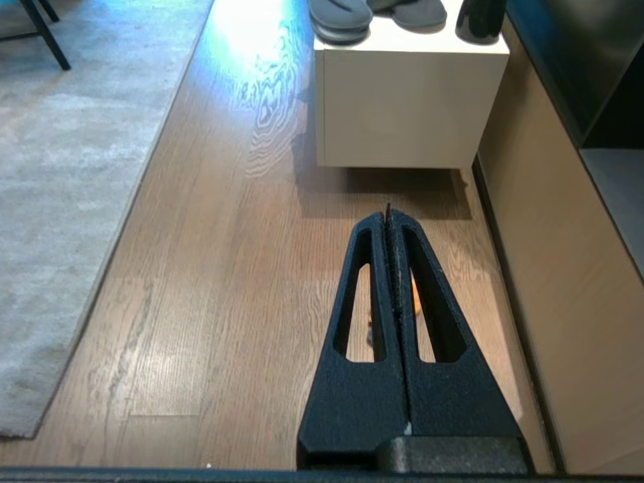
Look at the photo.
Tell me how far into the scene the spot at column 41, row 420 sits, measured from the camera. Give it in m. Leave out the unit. 0.791
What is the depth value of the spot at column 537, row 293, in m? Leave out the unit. 0.797
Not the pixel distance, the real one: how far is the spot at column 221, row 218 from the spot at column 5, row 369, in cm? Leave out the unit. 52.0
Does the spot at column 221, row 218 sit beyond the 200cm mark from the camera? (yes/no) No
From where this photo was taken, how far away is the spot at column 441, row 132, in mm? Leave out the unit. 952
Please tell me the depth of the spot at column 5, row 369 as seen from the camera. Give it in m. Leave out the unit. 0.838
